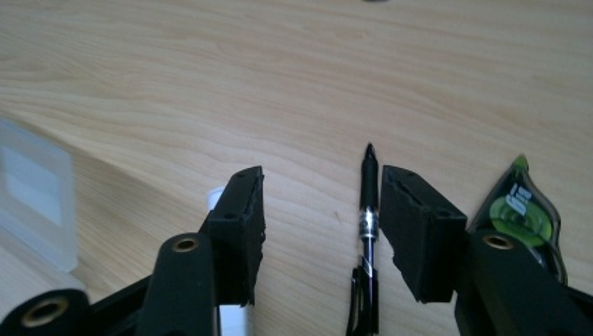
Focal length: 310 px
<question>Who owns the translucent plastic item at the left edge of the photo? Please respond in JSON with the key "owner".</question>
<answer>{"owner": "cannot be determined from the photo"}</answer>
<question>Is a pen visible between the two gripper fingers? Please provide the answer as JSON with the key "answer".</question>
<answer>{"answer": "yes"}</answer>
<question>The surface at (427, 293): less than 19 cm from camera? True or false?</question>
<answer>true</answer>
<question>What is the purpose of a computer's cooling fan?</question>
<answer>A cooling fan moves air through the computer to carry heat away from its components.</answer>
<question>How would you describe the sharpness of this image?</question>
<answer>Somewhat soft and slightly blurry.</answer>
